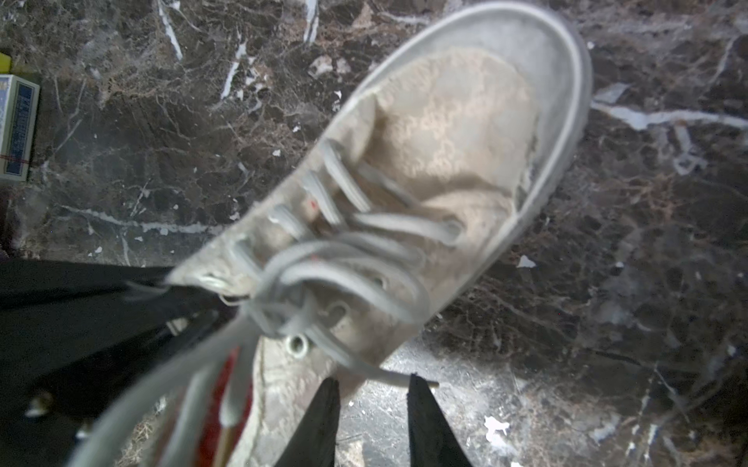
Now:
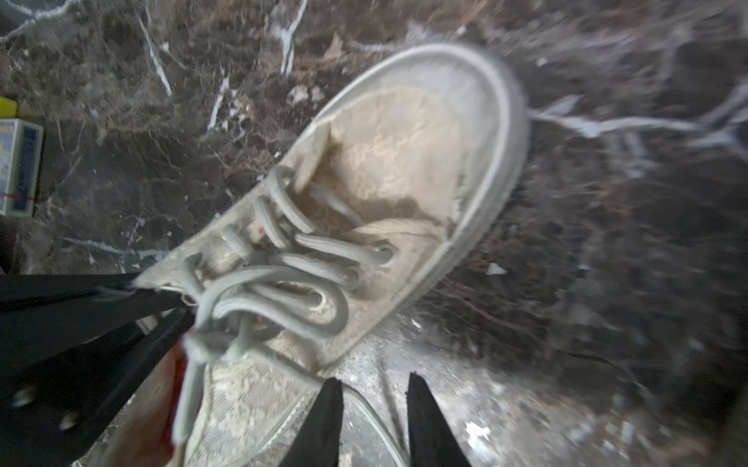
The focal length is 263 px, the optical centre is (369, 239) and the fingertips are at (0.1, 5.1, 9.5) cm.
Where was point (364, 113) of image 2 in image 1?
[415, 81]
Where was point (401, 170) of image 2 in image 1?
[455, 142]
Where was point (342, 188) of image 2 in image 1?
[387, 166]
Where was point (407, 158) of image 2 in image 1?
[462, 129]
